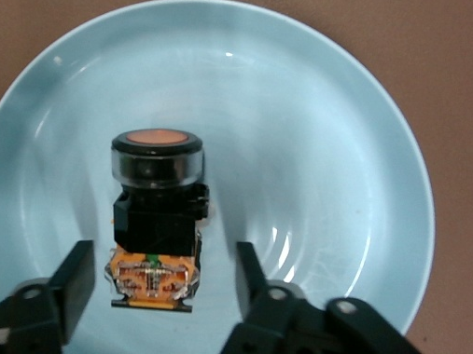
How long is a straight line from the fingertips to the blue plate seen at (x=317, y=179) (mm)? Approximately 79 millimeters
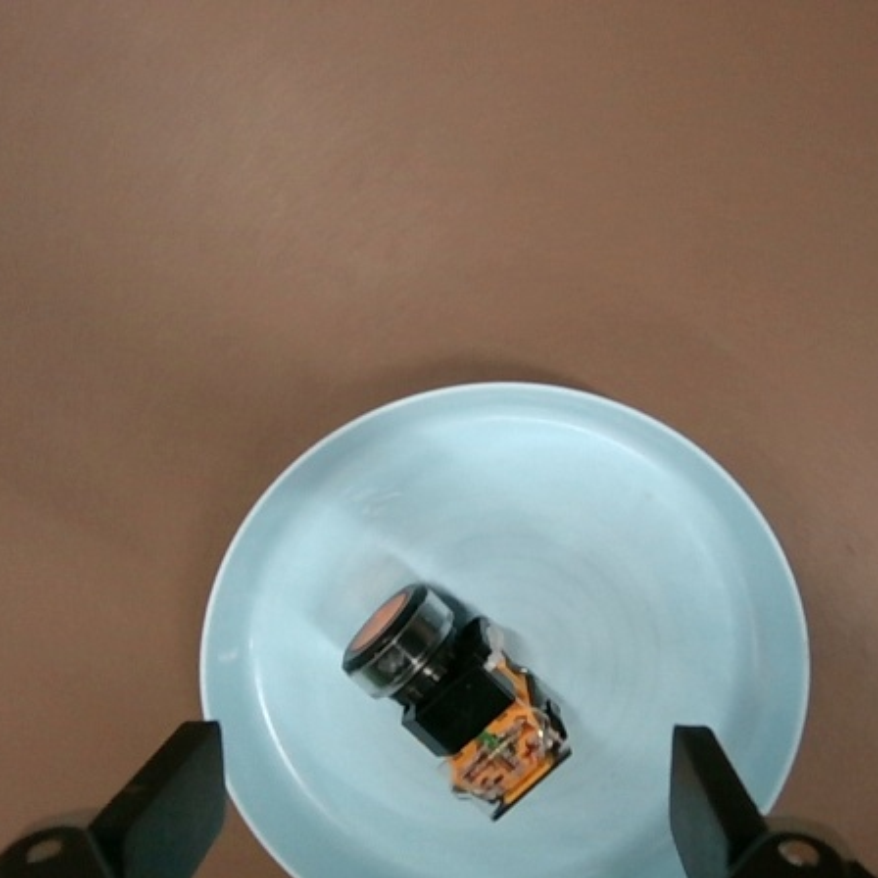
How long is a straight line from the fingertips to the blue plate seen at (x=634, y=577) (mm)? Approximately 100 millimeters
